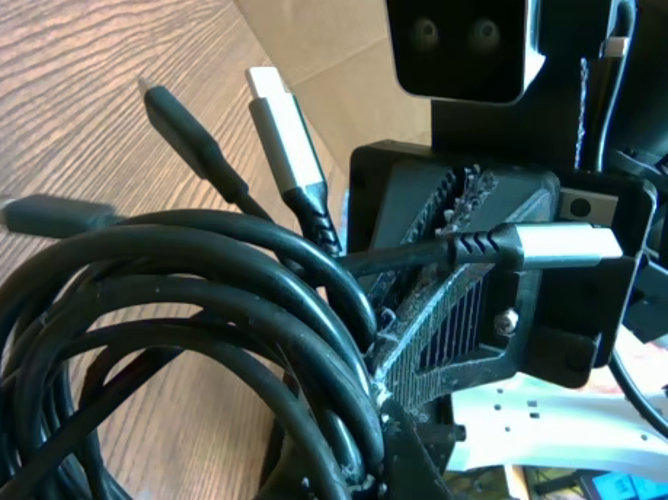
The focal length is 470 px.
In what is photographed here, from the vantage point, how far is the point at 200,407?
38.7 cm

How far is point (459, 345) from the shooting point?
0.420 ft

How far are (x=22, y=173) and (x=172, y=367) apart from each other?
171 millimetres

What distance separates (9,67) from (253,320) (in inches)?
14.76

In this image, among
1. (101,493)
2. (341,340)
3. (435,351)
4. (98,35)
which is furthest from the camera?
(98,35)

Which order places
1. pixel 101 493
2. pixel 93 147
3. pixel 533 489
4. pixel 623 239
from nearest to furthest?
pixel 101 493 → pixel 623 239 → pixel 93 147 → pixel 533 489

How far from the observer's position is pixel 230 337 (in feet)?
0.25

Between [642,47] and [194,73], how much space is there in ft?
1.59

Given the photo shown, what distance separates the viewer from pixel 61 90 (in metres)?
0.38

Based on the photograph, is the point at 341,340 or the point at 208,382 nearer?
the point at 341,340

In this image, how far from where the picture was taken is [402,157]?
156 mm

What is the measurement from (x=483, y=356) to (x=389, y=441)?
0.238ft

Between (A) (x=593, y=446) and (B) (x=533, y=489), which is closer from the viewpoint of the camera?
(A) (x=593, y=446)

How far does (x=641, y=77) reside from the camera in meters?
0.18

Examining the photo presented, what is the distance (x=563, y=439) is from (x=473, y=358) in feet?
0.92

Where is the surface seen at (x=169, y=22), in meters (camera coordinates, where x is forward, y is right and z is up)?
(0.544, -0.184, 0.256)

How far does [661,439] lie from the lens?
1.141ft

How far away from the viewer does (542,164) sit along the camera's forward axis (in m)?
0.15

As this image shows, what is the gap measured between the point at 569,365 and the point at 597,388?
28.1cm

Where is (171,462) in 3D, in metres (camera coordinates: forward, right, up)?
(0.346, -0.117, -0.153)

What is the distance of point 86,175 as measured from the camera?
36.9 cm

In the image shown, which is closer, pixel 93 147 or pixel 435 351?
pixel 435 351

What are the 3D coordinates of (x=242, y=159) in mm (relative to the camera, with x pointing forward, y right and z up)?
(583, -110, 110)
